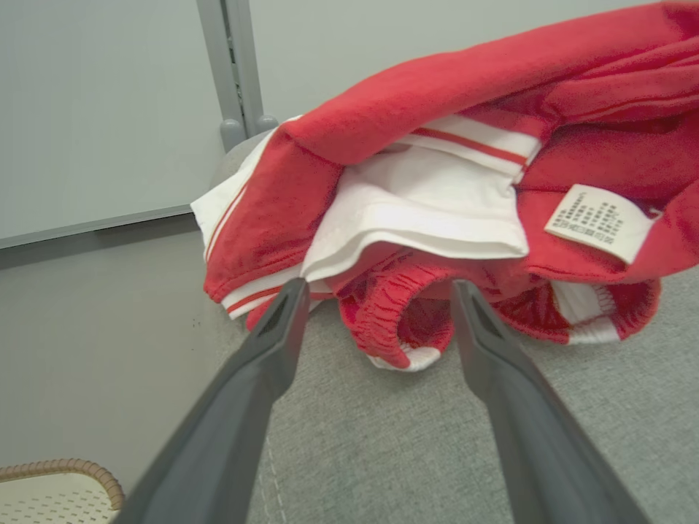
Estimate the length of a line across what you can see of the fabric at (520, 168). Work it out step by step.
Real size ~ 12.8 cm
Opposite edges: (495, 42), (554, 339)
Apparent size = sqrt((554 - 495)**2 + (339 - 42)**2) = 303 px
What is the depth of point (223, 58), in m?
0.587
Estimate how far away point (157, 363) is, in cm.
54.6
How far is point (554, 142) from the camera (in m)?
0.142
